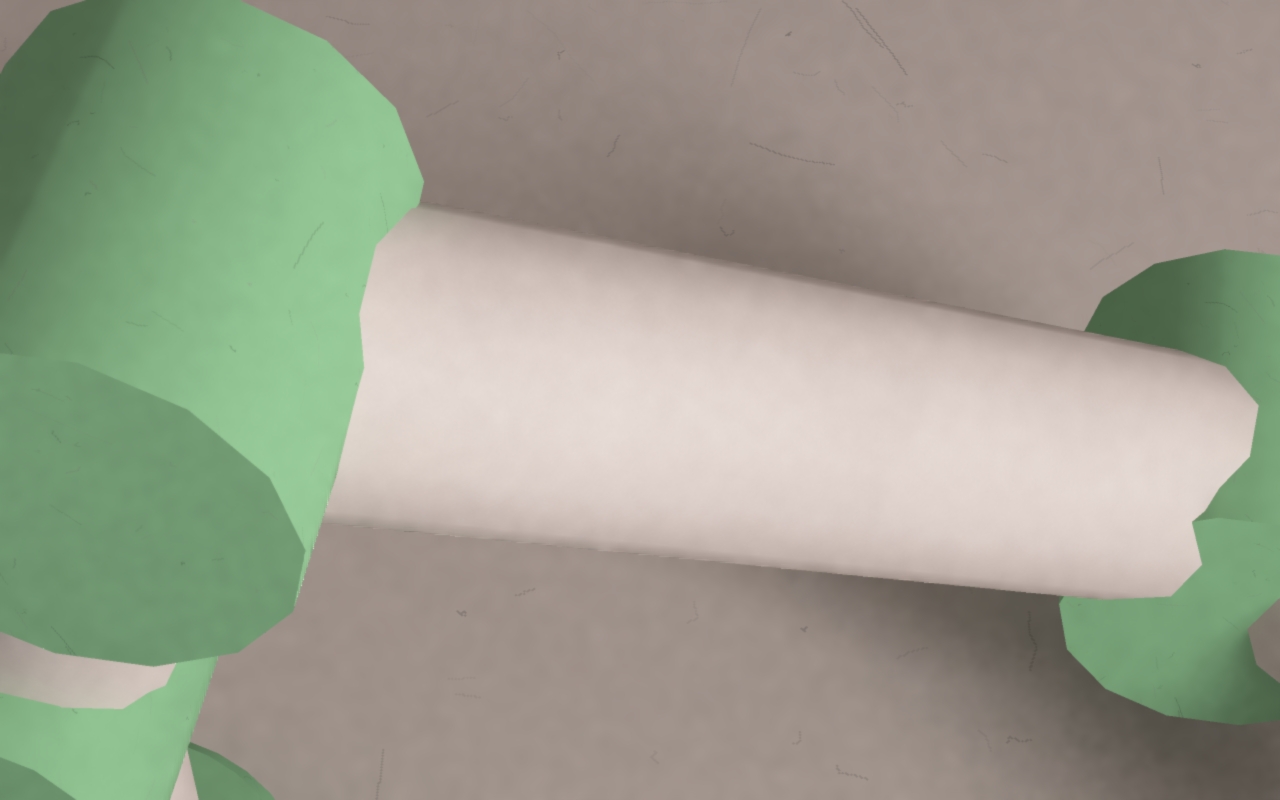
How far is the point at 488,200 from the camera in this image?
0.940 m

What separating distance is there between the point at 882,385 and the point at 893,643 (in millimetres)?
223

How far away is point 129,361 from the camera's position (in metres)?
0.455

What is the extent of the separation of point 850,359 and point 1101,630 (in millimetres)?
162

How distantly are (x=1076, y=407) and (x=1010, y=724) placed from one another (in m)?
0.173

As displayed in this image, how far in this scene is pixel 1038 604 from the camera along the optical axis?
820mm

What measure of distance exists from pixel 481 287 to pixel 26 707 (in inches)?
5.51

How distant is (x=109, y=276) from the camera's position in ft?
1.521

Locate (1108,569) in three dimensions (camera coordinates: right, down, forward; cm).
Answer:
(12.3, 4.5, 67.4)

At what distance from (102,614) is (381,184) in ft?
0.336

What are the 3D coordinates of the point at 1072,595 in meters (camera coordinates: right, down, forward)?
(0.117, 0.053, 0.697)

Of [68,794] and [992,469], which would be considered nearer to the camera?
[68,794]

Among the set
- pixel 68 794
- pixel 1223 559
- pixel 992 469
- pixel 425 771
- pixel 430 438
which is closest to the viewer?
pixel 430 438

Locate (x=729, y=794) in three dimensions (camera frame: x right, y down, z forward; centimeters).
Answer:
(2.7, 11.9, 77.2)

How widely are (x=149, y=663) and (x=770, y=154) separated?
19.15 inches

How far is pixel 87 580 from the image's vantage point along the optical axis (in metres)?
0.499

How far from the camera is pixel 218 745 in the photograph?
0.783 m

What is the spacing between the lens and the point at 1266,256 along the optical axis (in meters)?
0.738

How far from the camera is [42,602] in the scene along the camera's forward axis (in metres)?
0.507

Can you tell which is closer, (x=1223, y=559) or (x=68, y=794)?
(x=68, y=794)

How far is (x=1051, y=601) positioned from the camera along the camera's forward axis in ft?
2.694

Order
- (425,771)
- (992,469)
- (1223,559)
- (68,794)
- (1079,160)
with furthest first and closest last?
(1079,160)
(425,771)
(1223,559)
(992,469)
(68,794)
